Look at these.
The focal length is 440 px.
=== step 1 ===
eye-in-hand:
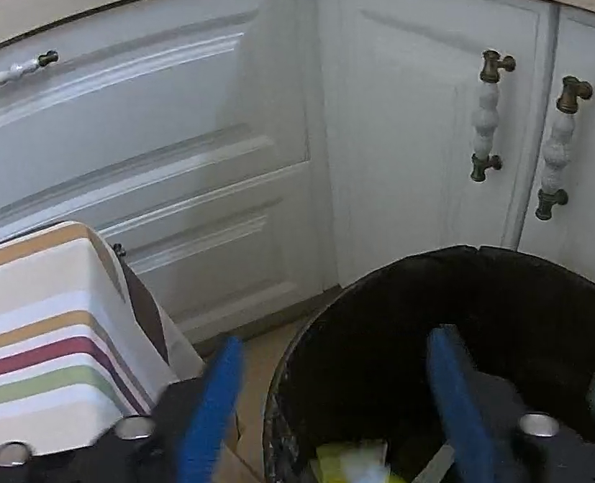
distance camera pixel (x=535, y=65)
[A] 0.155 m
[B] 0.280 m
[B] 0.280 m
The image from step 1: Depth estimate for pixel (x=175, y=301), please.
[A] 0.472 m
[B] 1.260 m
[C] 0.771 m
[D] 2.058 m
[C] 0.771 m
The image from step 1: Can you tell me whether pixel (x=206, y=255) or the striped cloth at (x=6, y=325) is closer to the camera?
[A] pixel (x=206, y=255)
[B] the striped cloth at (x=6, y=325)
[B] the striped cloth at (x=6, y=325)
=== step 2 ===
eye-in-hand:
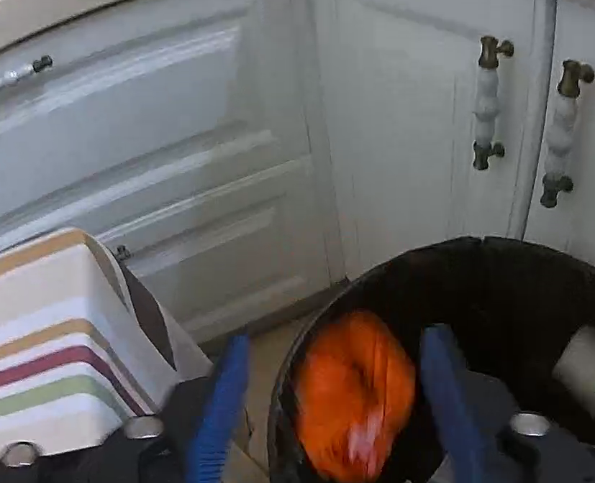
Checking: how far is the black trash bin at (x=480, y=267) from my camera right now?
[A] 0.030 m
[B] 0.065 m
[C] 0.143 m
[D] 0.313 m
[D] 0.313 m
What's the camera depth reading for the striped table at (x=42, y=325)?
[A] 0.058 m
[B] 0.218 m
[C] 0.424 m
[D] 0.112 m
[B] 0.218 m
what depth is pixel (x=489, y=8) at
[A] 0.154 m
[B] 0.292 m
[B] 0.292 m
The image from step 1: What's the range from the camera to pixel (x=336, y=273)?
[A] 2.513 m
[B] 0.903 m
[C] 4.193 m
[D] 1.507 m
[B] 0.903 m
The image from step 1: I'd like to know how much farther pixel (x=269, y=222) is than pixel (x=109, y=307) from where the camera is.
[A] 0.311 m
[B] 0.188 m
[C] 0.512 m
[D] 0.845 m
[C] 0.512 m
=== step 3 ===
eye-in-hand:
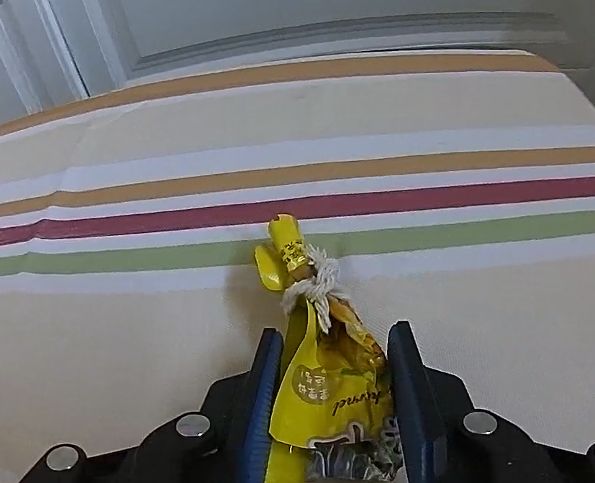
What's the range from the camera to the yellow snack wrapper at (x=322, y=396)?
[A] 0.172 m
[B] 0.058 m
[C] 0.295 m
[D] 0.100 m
[D] 0.100 m
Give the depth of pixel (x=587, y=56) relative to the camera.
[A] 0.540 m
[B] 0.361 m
[A] 0.540 m
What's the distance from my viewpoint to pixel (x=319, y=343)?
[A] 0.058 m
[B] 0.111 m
[B] 0.111 m
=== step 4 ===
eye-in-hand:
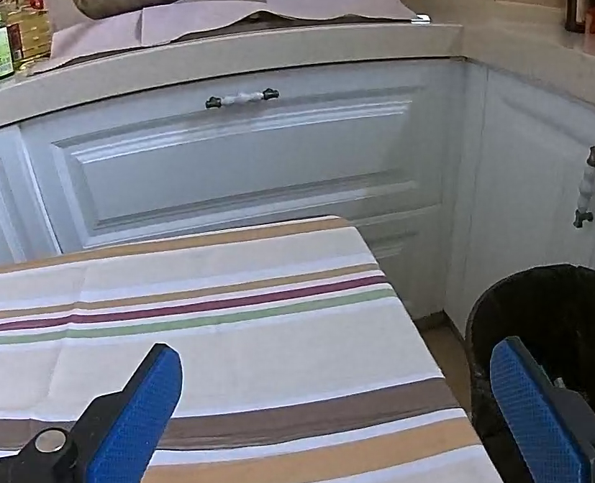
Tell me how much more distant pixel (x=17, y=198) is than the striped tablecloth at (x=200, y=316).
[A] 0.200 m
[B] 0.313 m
[B] 0.313 m
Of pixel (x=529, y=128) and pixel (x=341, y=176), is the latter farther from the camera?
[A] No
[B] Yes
[B] Yes
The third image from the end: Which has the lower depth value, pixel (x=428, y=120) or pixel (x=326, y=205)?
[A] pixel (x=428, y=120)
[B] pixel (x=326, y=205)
[A] pixel (x=428, y=120)
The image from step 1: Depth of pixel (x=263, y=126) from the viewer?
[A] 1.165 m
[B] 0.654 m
[B] 0.654 m
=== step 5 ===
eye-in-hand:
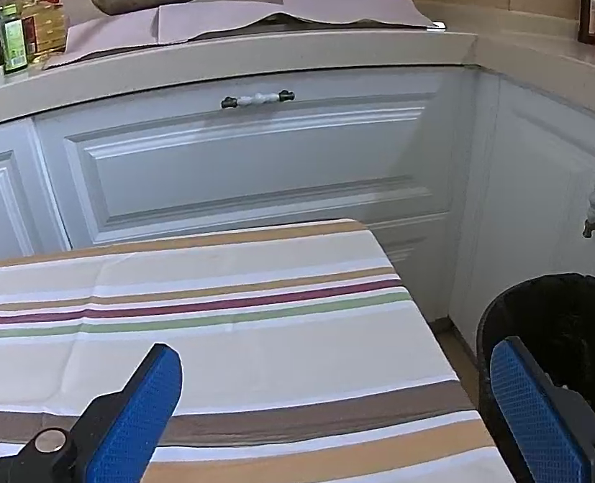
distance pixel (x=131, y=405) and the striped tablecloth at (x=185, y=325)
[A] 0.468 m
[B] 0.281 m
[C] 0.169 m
[B] 0.281 m
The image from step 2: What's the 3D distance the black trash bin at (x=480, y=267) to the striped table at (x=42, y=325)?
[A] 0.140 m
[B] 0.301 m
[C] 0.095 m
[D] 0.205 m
[B] 0.301 m
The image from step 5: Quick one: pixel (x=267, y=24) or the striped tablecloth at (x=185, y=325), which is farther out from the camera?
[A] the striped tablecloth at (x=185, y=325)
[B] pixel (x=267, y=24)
[B] pixel (x=267, y=24)
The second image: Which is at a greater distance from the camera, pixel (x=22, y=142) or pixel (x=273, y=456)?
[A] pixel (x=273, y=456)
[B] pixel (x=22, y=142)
[B] pixel (x=22, y=142)
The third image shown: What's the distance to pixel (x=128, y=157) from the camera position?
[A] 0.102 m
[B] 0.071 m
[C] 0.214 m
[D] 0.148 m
[C] 0.214 m
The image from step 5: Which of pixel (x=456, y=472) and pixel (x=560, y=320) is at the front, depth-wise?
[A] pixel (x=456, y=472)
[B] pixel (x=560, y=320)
[A] pixel (x=456, y=472)
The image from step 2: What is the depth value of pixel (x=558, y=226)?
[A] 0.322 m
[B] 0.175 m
[A] 0.322 m
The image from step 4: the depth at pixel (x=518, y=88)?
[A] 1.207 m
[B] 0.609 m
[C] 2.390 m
[B] 0.609 m
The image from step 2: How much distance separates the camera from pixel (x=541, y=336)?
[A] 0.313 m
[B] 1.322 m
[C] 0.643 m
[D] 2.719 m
[A] 0.313 m
